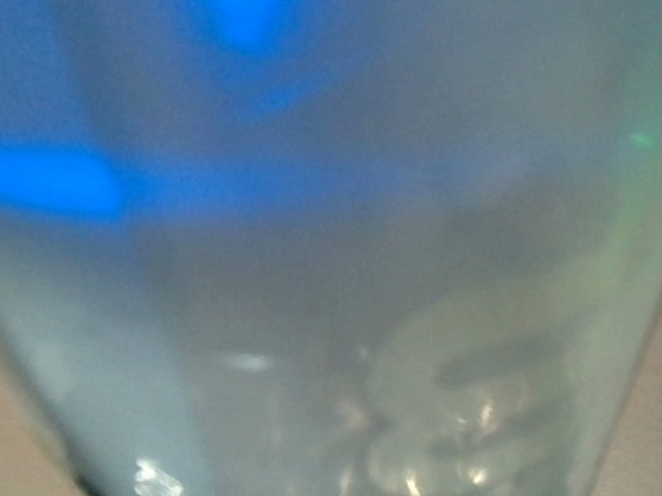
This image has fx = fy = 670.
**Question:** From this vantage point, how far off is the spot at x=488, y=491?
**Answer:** 15.3 cm

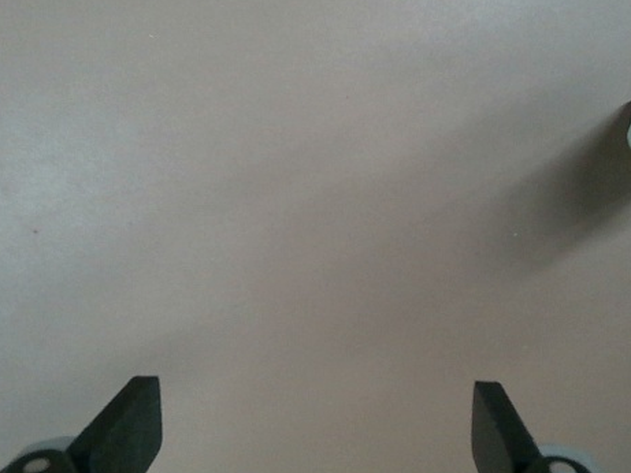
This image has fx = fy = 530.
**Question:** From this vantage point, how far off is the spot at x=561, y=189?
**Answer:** 44.2 cm

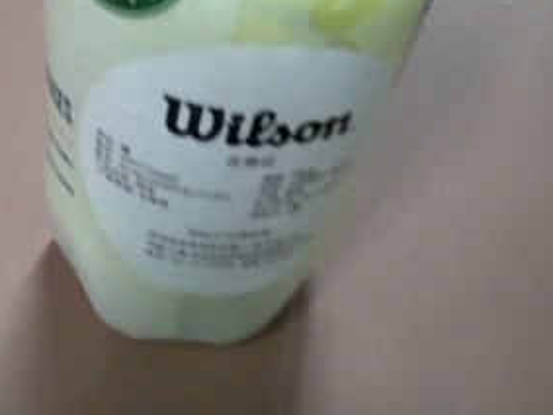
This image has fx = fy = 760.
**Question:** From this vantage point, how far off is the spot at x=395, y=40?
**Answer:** 12.8 cm

